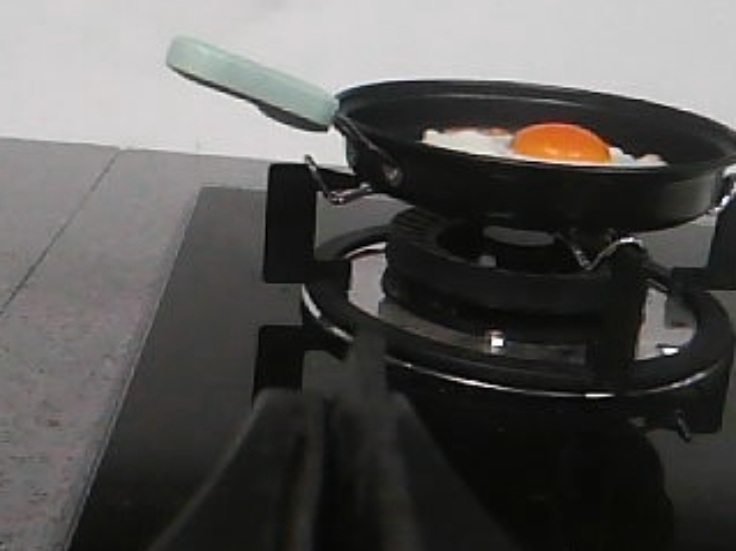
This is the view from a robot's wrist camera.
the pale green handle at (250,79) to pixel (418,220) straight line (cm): 12
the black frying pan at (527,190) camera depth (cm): 39
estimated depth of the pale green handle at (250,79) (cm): 37
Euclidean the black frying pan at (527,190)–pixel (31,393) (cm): 18
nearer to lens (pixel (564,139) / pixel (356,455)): pixel (356,455)
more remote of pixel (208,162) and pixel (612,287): pixel (208,162)
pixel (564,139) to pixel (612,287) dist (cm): 8
